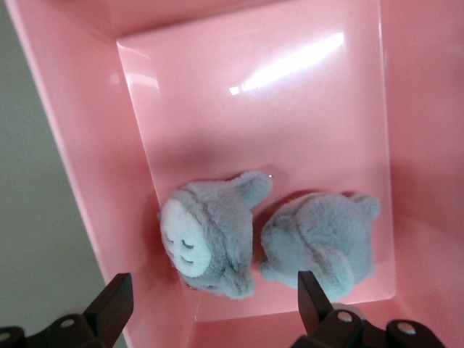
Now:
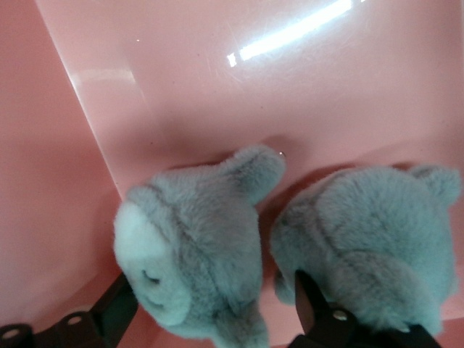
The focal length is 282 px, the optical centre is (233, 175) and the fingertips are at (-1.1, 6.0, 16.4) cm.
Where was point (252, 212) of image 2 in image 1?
[249, 212]
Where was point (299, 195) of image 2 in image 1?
[283, 207]
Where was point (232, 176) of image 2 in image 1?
[239, 189]
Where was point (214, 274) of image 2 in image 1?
[225, 244]
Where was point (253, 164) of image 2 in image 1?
[252, 183]
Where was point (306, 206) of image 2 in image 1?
[289, 216]
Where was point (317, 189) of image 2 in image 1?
[297, 205]
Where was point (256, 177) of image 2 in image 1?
[253, 191]
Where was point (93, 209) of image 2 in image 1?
[142, 202]
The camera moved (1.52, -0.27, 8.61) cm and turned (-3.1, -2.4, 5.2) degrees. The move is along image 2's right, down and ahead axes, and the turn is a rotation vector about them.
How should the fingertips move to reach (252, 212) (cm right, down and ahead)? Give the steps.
In image 1: (249, 212)
Lens distortion: small
With the camera's turn undone = (249, 212) rotated by (3.1, 2.4, -5.2) degrees = (263, 195)
Shift in y = 195 - 212 = -17 px
Pixels from centre = 195 - 175 = 20 px
Depth = (focal length * move down - pixels from centre * move ahead) / shift = (282 * (-0.27) - 20 * 8.61) / (-17) = (-76.14 - 172.2) / (-17) = -248.34 / (-17) = 14.6 cm
Right of the camera = (x - centre x) * depth / focal length = (252 - 233) * 14.6 / 282 = 1.0 cm
Down from the camera = (y - centre y) * depth / focal length = (212 - 175) * 14.6 / 282 = 1.9 cm
Offset = (right, down, depth) - fingertips = (1.0, 1.9, 14.6) - (-1.1, 6.0, 16.4) = (2.1, -4.1, -1.8) cm
Between the fingers? no
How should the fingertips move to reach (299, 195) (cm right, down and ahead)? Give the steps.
In image 1: (283, 207)
Lens distortion: small
With the camera's turn undone = (283, 207) rotated by (3.1, 2.4, -5.2) degrees = (297, 187)
Shift in y = 187 - 195 = -8 px, too small to triangulate
Estimated depth ≈ 15.9 cm
Right of the camera = (x - centre x) * depth / focal length = (299 - 233) * 15.9 / 282 = 3.7 cm
Down from the camera = (y - centre y) * depth / focal length = (195 - 175) * 15.9 / 282 = 1.1 cm
Offset = (right, down, depth) - fingertips = (3.7, 1.1, 15.9) - (-1.1, 6.0, 16.4) = (4.8, -4.9, -0.5) cm
Between the fingers? no
